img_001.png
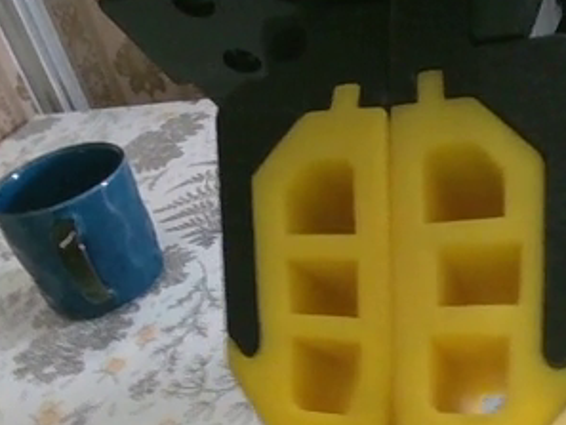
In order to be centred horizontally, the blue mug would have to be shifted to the right.
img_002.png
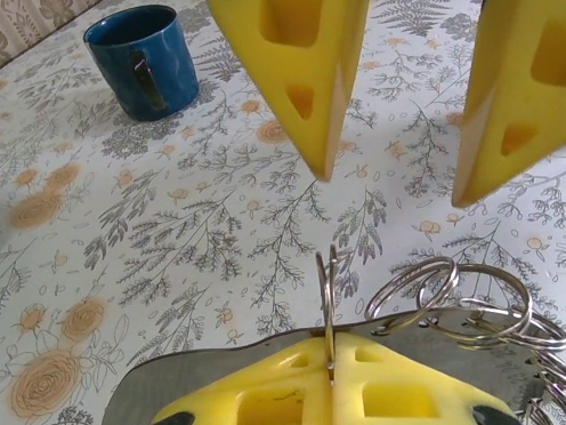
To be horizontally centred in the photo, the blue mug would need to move right.
